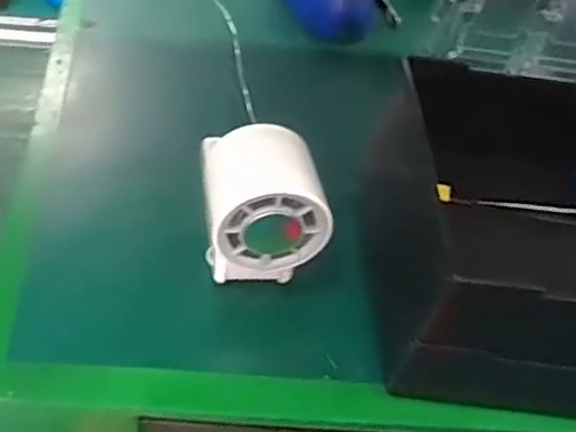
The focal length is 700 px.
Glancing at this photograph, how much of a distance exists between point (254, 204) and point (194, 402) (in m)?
0.115

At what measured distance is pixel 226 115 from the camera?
52.4cm

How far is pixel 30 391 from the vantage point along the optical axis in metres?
0.360

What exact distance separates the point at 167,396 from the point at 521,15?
0.286m

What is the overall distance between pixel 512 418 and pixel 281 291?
0.456ft

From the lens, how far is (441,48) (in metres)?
0.425

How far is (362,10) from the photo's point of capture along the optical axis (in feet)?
1.985

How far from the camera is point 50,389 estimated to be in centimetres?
36.5

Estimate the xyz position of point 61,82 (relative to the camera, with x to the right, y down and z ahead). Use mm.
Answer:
(-178, -104, 524)

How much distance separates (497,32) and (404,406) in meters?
0.215

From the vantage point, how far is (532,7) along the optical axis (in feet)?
1.319

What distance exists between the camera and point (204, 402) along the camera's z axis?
38.8 centimetres

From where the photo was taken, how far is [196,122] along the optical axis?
0.520 meters

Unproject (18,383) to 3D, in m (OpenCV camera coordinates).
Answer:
(-0.142, 0.088, 0.360)

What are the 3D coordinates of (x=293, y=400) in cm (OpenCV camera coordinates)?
(0.1, 9.9, 39.7)

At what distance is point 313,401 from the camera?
1.306ft

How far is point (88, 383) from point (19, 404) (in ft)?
0.121

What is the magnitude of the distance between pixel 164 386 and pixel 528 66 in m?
0.282
